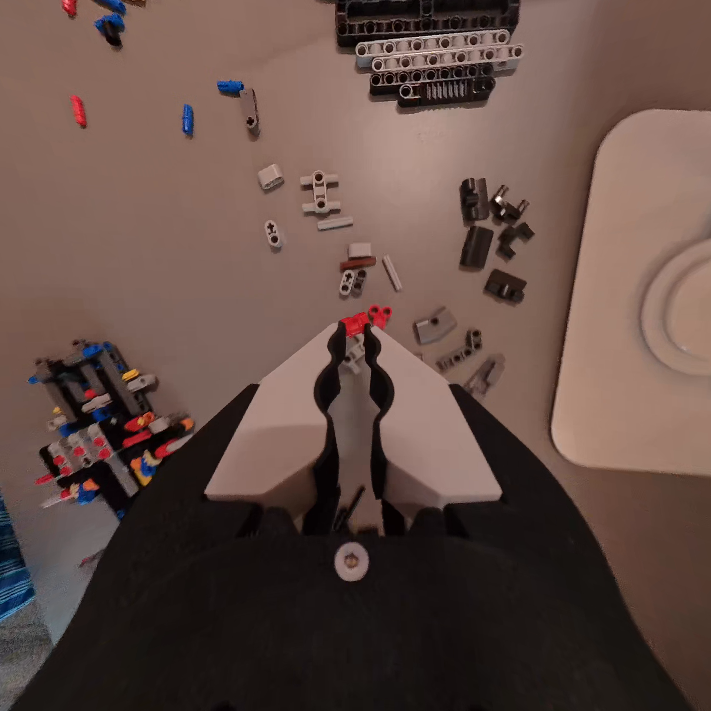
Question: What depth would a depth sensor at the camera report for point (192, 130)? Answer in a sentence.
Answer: The camera depth at point (192, 130) is 188 mm.

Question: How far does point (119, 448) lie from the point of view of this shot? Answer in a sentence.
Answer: The estimated depth of point (119, 448) from the camera is 187 mm.

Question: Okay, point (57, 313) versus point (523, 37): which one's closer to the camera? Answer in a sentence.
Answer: Between point (57, 313) and point (523, 37), the one closer to the camera is point (523, 37).

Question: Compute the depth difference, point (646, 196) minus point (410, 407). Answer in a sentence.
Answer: Point (646, 196) is farther from the camera than point (410, 407) by 98 mm.

